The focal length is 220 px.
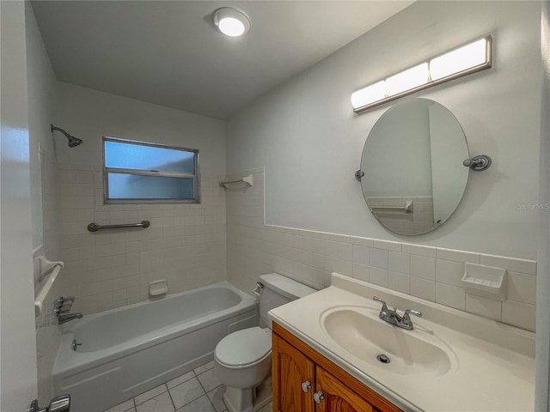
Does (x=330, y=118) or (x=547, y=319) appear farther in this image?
(x=330, y=118)

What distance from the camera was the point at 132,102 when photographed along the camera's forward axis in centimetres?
220

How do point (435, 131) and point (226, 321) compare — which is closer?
point (435, 131)

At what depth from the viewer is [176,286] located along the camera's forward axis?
2.47 m

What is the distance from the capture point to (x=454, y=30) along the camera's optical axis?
992 mm

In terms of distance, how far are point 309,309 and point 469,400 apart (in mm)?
642

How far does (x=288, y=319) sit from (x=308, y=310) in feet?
0.46

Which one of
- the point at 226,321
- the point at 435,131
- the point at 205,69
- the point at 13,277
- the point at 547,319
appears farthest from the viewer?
the point at 226,321

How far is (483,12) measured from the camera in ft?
3.00

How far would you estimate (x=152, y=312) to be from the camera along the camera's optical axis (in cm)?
228

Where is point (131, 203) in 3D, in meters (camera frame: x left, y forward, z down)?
(1.47, 2.23, -0.02)

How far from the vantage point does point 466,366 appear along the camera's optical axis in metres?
0.77

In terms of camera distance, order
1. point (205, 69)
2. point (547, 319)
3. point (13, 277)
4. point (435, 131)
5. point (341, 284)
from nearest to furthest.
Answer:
point (547, 319) < point (13, 277) < point (435, 131) < point (341, 284) < point (205, 69)

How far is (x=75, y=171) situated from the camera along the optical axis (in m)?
1.95

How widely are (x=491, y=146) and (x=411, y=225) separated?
461 mm

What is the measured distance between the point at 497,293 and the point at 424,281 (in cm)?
26

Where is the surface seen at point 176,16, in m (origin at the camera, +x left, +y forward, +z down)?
(0.55, 1.21, -1.05)

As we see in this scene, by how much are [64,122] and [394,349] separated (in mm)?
2902

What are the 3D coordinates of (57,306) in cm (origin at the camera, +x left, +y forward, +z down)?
(156, 155, 72)

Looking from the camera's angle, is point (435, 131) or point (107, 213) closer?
point (435, 131)

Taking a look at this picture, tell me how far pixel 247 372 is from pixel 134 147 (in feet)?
7.63

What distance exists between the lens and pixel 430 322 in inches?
40.7

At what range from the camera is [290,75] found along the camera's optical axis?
1784 mm
